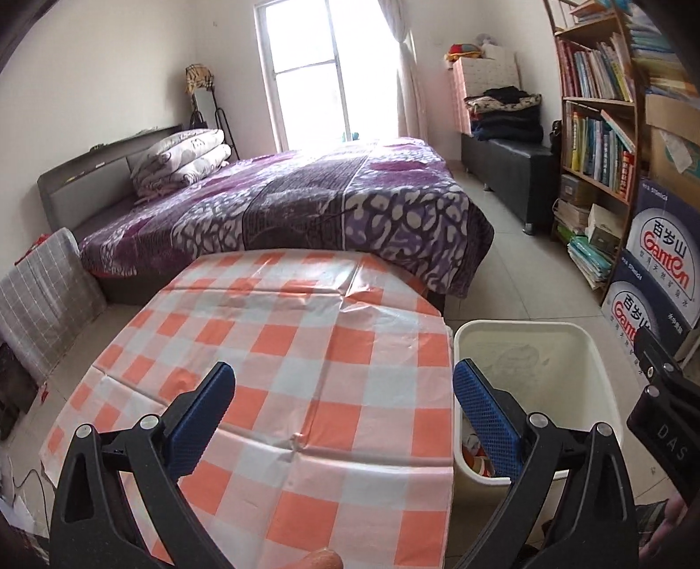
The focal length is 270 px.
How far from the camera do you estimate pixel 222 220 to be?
65.2cm

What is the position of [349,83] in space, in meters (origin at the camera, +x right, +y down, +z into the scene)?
(0.005, -1.874, 2.027)

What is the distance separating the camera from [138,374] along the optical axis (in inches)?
12.59

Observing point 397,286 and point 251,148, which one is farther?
point 251,148

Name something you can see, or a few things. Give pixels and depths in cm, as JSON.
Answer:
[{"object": "orange-and-white checked cloth", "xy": [305, 372], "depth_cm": 31.1}, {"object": "bin", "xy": [525, 332], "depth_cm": 32.1}, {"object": "purple patterned cover", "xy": [328, 204], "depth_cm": 58.7}]

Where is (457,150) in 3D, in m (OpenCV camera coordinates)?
(0.994, -1.232, 2.141)

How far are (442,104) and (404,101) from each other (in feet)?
1.144

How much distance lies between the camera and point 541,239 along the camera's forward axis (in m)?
1.022

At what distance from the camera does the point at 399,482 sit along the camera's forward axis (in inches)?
7.53

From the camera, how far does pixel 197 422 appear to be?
0.070 meters

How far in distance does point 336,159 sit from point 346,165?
22.6 centimetres

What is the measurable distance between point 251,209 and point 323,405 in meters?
0.529

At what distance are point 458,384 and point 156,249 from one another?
0.940 metres

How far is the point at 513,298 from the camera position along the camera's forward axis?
0.744 m

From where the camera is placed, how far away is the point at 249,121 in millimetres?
2280

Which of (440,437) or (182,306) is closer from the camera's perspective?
(440,437)

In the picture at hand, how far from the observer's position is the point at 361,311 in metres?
0.385

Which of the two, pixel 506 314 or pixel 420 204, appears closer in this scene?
pixel 420 204
